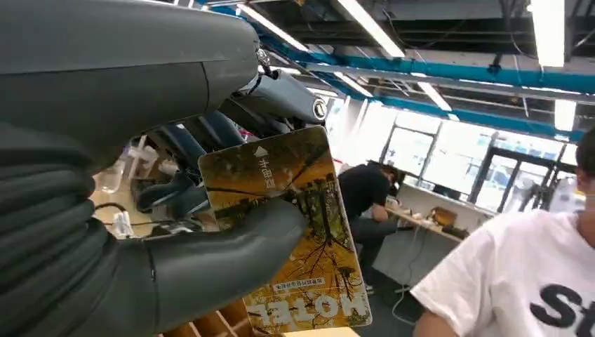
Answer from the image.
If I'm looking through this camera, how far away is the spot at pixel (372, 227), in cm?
Roughly 232.7cm.
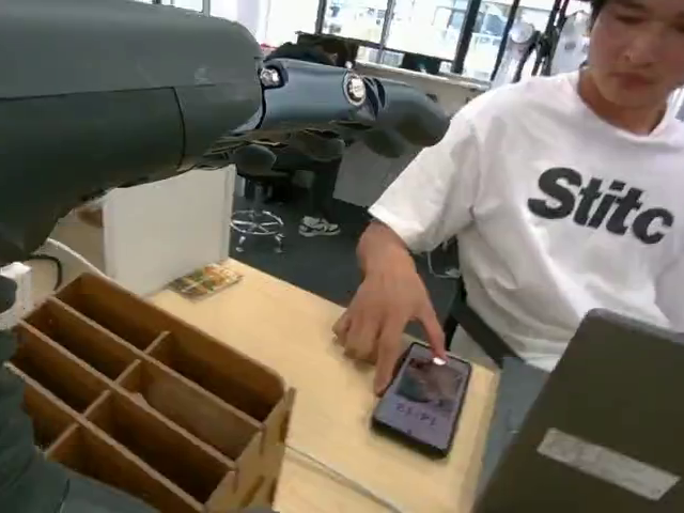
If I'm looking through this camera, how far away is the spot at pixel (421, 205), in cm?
Roughly 70.2cm.
